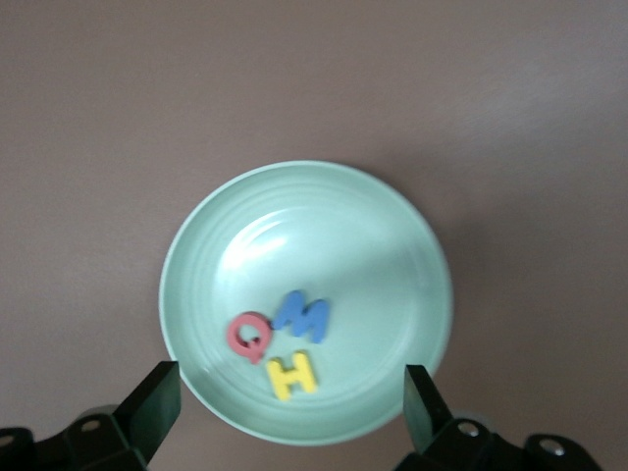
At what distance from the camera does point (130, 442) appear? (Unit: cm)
11.3cm, roughly.

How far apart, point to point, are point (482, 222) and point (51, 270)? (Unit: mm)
~326mm

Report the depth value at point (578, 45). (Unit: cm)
Point (578, 45) sits about 26.8cm away.

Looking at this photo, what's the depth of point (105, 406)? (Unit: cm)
Somewhere near 29.2cm.

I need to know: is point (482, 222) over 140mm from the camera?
yes

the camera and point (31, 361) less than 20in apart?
yes

